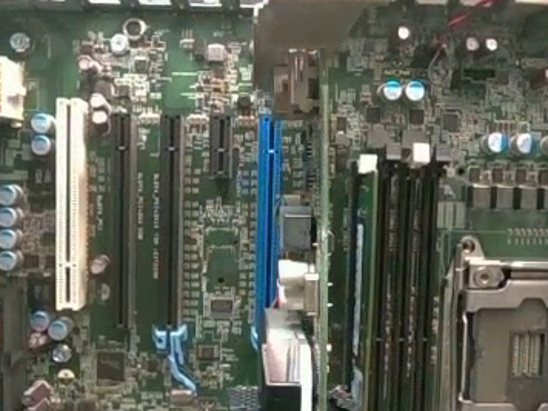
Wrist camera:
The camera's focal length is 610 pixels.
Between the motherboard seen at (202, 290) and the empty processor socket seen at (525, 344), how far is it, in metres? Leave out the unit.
0.144
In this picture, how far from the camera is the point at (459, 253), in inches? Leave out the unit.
10.3
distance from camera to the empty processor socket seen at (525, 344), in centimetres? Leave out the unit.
26.7
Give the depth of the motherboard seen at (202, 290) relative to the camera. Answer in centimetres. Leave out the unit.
26.0
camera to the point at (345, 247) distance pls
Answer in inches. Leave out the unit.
10.3
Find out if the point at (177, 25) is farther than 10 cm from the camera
Yep.
